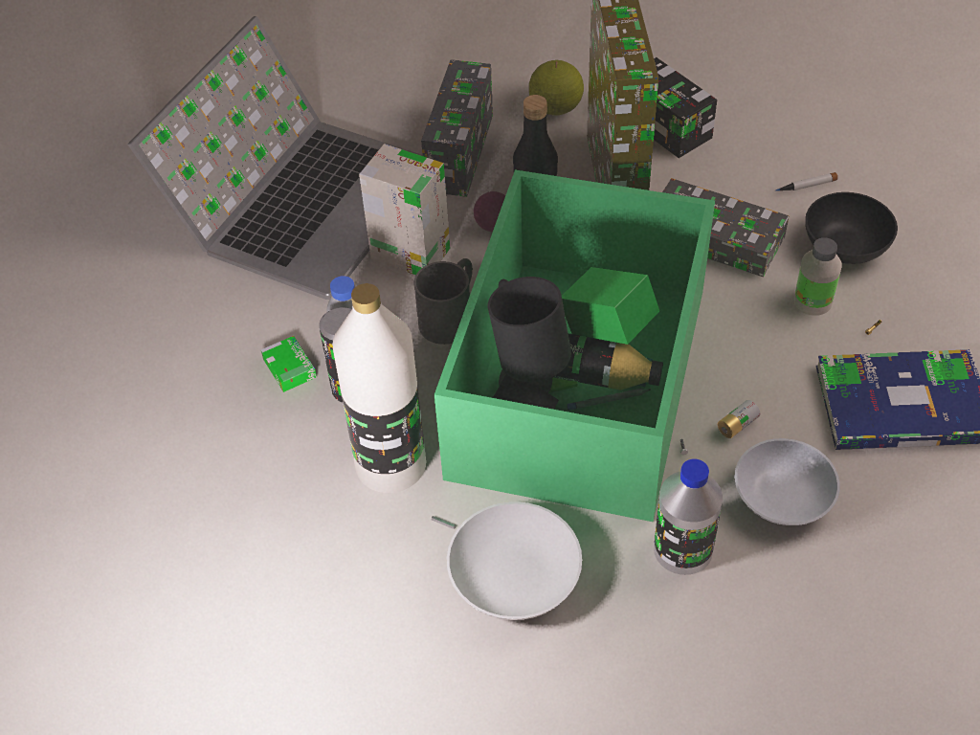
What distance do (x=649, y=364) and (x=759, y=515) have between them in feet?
0.74

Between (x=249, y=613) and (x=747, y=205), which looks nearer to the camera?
(x=249, y=613)

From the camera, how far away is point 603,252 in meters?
1.82

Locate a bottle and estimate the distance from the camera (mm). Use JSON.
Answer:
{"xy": [609, 365], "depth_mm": 1648}

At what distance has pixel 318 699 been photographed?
148.5 cm

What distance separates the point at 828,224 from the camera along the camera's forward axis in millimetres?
1907

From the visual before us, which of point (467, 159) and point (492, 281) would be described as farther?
point (467, 159)

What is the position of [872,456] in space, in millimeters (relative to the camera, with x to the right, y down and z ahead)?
(469, 109, 1666)

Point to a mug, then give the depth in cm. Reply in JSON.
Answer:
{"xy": [534, 341], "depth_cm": 157.1}

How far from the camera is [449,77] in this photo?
199.4cm

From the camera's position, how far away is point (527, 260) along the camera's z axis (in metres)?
1.87

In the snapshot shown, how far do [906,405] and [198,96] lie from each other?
1036mm

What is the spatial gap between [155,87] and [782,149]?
0.98 metres

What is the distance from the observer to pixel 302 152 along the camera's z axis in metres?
2.03

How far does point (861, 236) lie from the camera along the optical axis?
6.222 ft

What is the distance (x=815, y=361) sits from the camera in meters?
1.76

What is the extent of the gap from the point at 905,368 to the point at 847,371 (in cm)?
7.4

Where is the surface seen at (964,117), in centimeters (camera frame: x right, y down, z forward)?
(71.7, -37.8, 205.4)

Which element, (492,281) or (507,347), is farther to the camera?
(492,281)
